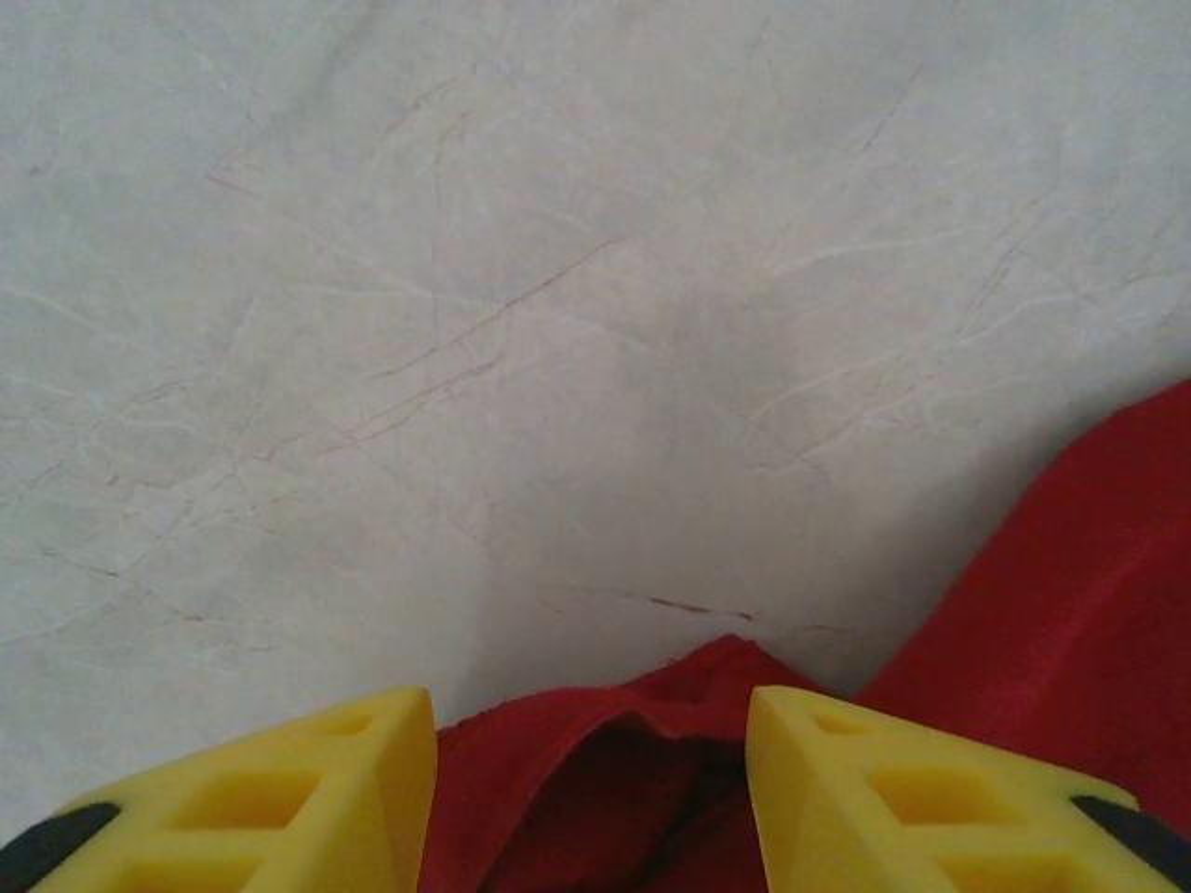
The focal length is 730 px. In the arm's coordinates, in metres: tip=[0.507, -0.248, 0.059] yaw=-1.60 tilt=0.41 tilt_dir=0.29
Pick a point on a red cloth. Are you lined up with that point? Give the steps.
Red cloth: pixel (1052, 655)
Spot straight below the gripper: (614, 644)
Error right in the picture ≈ 0.064 m
Error up in the picture ≈ 0.005 m
Picture right, in the arm's axes = (cos(yaw), sin(yaw)) = (cos(-1.60), sin(-1.60)) = (-0.029, -1.000)
Picture up, in the arm's axes = (-sin(yaw), cos(yaw)) = (1.000, -0.029)
Move = error right × picture right + error up × picture up = 0.064 × (-0.029, -1.000) + 0.005 × (1.000, -0.029) = (0.003, -0.064) m
Target = tip + move = (0.507, -0.248) + (0.003, -0.064) = (0.510, -0.312) m
Distance to move = √(0.003² + (-0.064)²) = 0.064 m
Lined up (within 0.02 m)? 0.064 ≥ 0.02, so no
